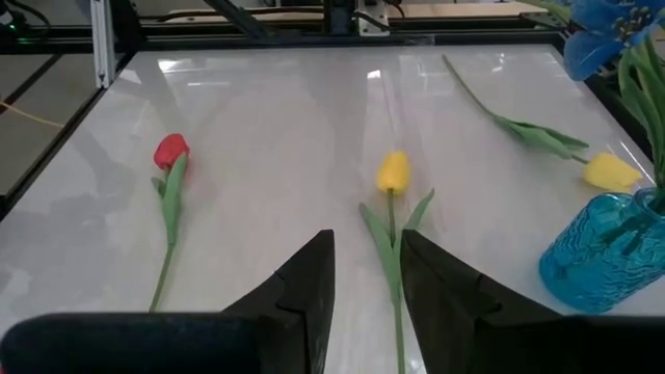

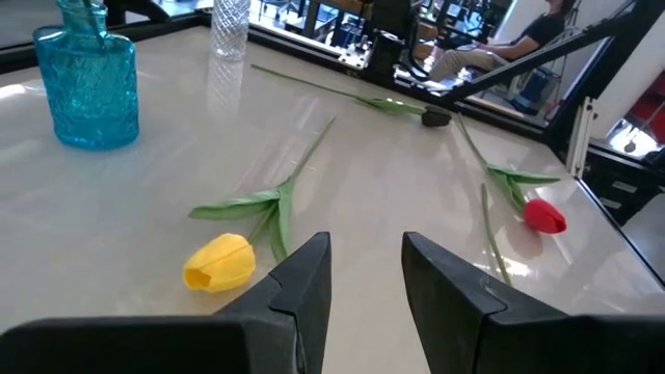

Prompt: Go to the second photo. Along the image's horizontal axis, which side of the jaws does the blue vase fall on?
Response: Left.

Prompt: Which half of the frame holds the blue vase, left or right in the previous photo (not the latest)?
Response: Right.

